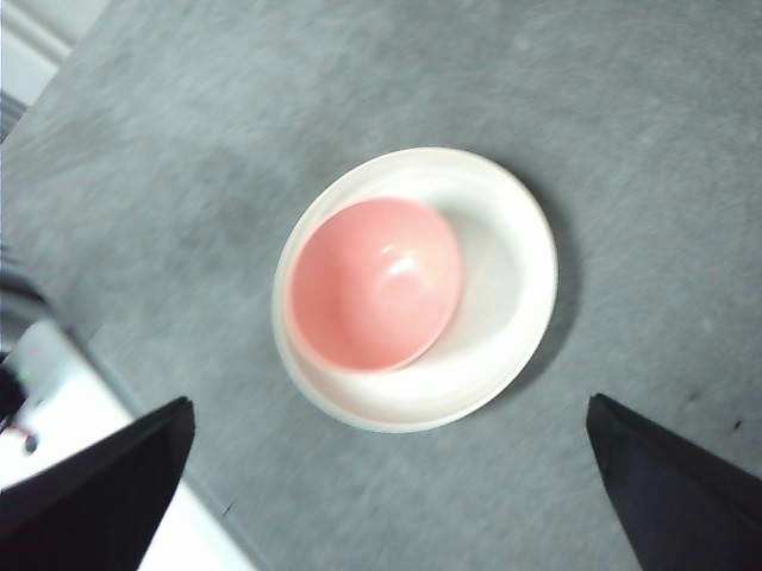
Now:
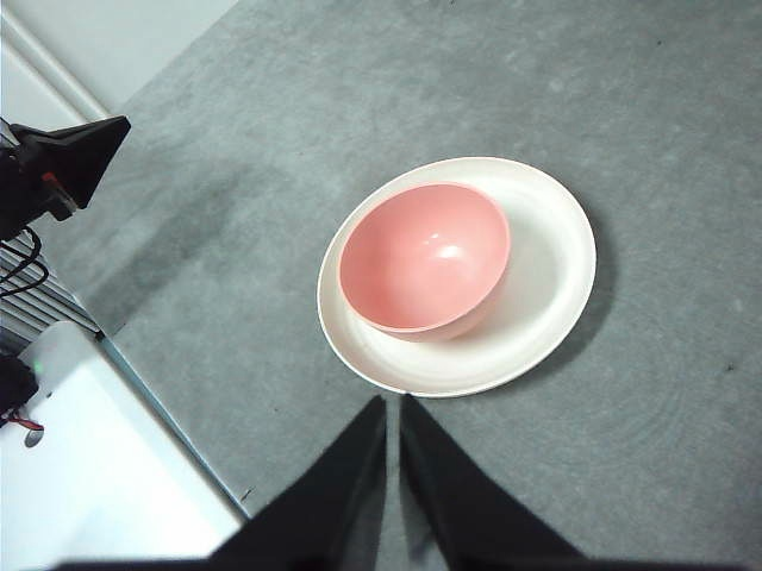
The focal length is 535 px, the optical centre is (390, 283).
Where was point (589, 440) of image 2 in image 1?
[548, 468]
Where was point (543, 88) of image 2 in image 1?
[507, 45]
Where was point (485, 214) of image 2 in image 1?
[439, 229]
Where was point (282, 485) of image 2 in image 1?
[261, 504]
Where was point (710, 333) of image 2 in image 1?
[673, 356]
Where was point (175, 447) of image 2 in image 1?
hidden
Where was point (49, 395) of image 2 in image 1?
[38, 403]
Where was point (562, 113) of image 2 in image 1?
[530, 79]
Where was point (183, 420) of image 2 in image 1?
hidden
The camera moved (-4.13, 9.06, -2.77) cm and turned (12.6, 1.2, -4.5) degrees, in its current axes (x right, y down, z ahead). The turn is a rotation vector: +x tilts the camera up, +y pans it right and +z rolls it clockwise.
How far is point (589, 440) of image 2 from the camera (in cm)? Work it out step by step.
Same point in image 1: (548, 468)
Lens distortion: small
Without the rotation = (548, 468) rotated by (-12.6, -1.2, 4.5) degrees = (531, 625)
Shift in y = 625 - 440 = 185 px
Pixels from centre = 625 - 283 = 342 px
Depth = (focal length × move down - pixels from centre × move ahead) / shift = (535 × 9.06 - 342 × (-2.77)) / 185 = (4847.1 - (-947.34)) / 185 = 5794.44 / 185 = 31.3 cm
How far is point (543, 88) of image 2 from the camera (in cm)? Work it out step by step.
Same point in image 1: (507, 45)
Lens distortion: small
Without the rotation = (507, 45) rotated by (-12.6, -1.2, 4.5) degrees = (501, 184)
Shift in y = 184 - 88 = 96 px
Pixels from centre = 184 - 283 = -99 px
Depth = (focal length × move down - pixels from centre × move ahead) / shift = (535 × 9.06 - (-99) × (-2.77)) / 96 = (4847.1 - 274.23) / 96 = 4572.87 / 96 = 47.6 cm
